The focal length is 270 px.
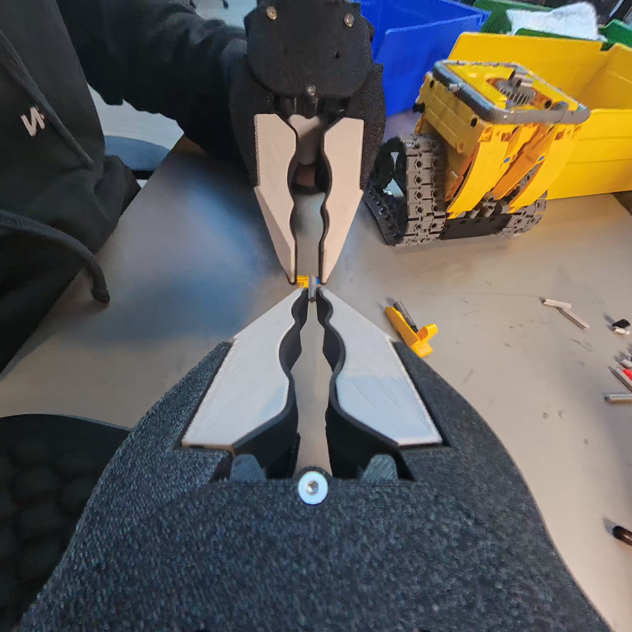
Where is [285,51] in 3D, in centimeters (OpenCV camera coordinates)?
(-1.8, -15.1, 15.2)

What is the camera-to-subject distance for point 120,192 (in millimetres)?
239

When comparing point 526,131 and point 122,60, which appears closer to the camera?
point 526,131

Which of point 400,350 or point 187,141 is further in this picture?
point 187,141

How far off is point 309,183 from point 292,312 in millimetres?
170

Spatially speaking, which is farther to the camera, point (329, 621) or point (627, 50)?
point (627, 50)

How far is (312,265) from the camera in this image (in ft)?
0.79

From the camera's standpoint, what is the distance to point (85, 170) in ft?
0.68

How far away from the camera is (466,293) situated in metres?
0.24

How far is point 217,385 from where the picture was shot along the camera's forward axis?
0.08m

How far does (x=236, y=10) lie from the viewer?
300.1 centimetres

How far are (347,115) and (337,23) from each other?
46mm

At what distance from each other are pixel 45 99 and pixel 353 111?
0.21 metres

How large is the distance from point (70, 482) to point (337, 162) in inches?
8.67

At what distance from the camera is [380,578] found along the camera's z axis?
41 millimetres

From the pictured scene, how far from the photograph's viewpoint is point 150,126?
421mm

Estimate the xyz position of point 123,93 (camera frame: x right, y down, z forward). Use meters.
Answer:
(-0.202, -0.234, 0.278)
